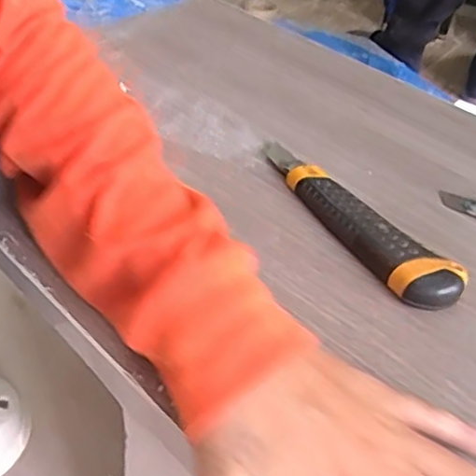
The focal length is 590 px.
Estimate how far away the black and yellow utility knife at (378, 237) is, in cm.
39.1
